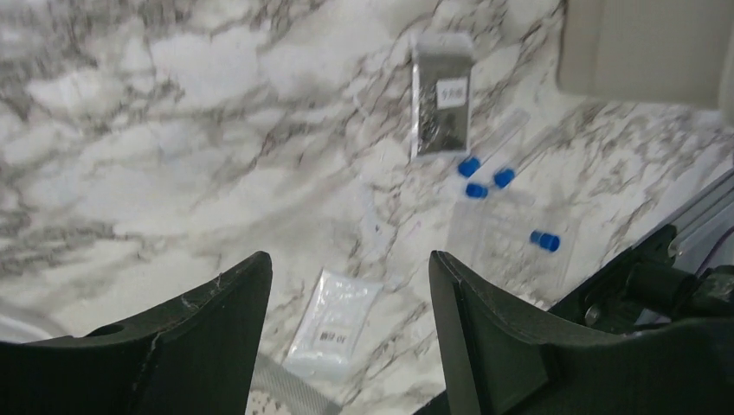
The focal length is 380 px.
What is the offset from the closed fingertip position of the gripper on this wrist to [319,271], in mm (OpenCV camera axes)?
(-31, 26, 137)

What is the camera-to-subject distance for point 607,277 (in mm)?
473

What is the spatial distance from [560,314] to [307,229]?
1.136 ft

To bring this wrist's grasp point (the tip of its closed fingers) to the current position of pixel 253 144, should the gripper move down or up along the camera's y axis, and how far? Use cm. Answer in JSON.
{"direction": "up", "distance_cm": 6.2}

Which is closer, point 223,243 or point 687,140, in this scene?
point 223,243

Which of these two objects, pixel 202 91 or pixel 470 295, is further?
pixel 202 91

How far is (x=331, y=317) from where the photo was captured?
0.298 meters

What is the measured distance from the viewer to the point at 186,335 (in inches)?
3.01

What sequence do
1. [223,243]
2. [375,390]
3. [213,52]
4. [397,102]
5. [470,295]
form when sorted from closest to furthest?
[470,295] < [213,52] < [223,243] < [397,102] < [375,390]

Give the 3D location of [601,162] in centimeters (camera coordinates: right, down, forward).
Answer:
(25.8, -5.5, 41.6)

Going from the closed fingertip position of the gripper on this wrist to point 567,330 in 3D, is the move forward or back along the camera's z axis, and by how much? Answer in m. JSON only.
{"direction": "back", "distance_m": 0.079}

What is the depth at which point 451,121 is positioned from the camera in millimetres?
301

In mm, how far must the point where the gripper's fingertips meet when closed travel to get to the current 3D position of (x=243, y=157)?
128

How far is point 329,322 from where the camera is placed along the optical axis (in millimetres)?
299

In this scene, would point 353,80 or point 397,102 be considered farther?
point 397,102

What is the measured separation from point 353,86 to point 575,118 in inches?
9.72

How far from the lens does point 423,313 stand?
0.348 meters

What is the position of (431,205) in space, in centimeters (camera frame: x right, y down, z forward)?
(5.2, -0.6, 32.0)

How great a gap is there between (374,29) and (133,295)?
23.2cm

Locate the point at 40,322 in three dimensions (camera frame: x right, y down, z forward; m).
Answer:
(-0.186, 0.063, 0.209)

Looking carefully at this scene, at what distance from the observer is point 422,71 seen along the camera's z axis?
27.7 centimetres

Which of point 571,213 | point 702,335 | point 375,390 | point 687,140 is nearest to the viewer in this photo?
point 702,335

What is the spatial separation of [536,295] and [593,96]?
8.67 inches

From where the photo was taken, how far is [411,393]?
37.0 cm

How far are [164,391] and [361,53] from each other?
0.238m

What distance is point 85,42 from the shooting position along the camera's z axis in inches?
7.41

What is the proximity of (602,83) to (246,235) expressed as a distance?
30.5cm
